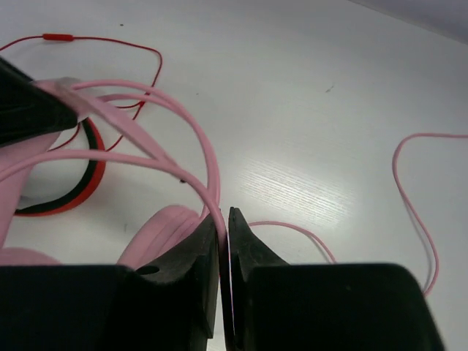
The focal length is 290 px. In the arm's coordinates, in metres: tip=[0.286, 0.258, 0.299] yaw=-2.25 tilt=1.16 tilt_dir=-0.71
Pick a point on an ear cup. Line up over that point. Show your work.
Ear cup: pixel (17, 254)
Spot straight below the gripper: (219, 245)
Offset right in the picture ≈ -0.266 m
Offset up in the picture ≈ -0.011 m
Picture right, in the arm's axes = (cos(yaw), sin(yaw)) = (cos(-2.25), sin(-2.25)) = (-0.628, -0.778)
Picture up, in the arm's axes = (-sin(yaw), cos(yaw)) = (0.778, -0.628)
Move = offset right * picture right + offset up * picture up = -0.266 * (-0.628, -0.778) + (-0.011) * (0.778, -0.628) = (0.158, 0.214) m
New position = tip + move = (0.286, 0.258) + (0.158, 0.214) = (0.444, 0.472) m
Length of the move = sqrt(0.158^2 + 0.214^2) = 0.266 m
Already lined up (within 0.02 m)? 0.266 >= 0.02, so no
